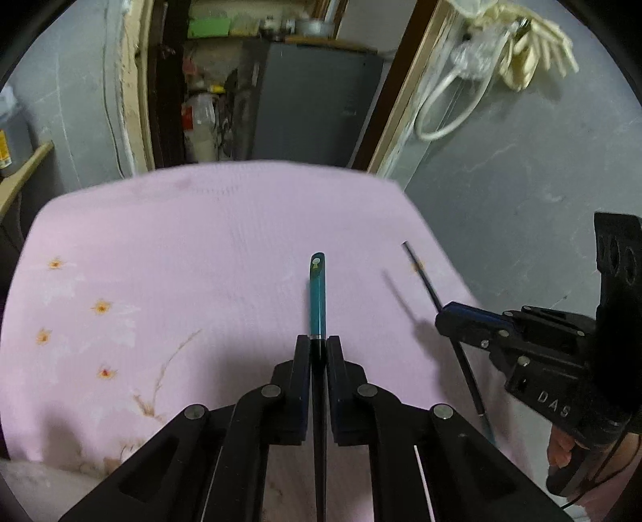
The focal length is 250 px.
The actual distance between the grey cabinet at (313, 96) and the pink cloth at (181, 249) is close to 89.6 cm.
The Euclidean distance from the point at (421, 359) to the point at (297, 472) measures 12.2 cm.
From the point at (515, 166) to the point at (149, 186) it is 70.5 cm.
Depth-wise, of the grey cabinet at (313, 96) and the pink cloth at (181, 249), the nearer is the pink cloth.
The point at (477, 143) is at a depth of 48.8 cm.
